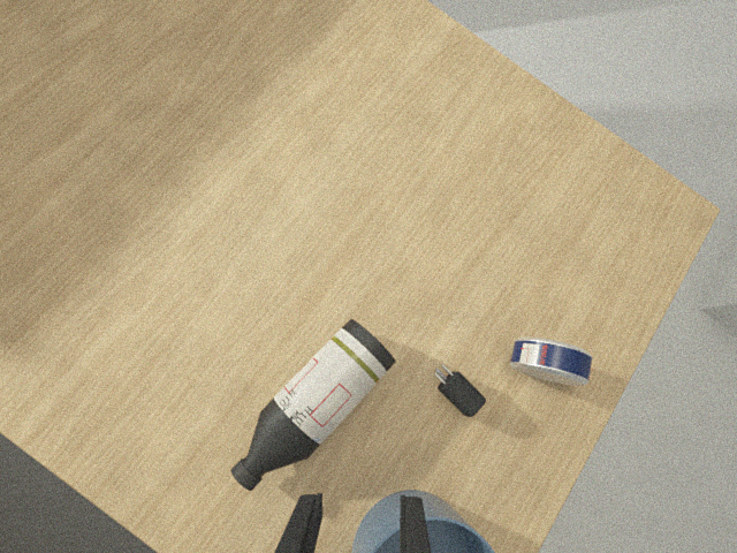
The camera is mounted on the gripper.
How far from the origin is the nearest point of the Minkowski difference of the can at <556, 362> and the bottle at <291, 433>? ~132 millimetres
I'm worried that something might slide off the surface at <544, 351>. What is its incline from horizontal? ~36 degrees
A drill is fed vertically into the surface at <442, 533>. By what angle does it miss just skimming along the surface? ~90 degrees
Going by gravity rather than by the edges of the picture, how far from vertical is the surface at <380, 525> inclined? ~1 degree
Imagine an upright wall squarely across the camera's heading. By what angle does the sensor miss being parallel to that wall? ~77 degrees
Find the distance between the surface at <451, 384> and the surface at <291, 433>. ~177 millimetres
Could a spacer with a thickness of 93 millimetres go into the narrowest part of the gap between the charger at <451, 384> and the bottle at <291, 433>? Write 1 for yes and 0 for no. 0
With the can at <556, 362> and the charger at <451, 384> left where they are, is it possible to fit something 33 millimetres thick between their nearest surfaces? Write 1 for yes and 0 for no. 1
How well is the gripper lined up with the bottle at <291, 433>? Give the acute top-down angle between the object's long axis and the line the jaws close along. ~48 degrees
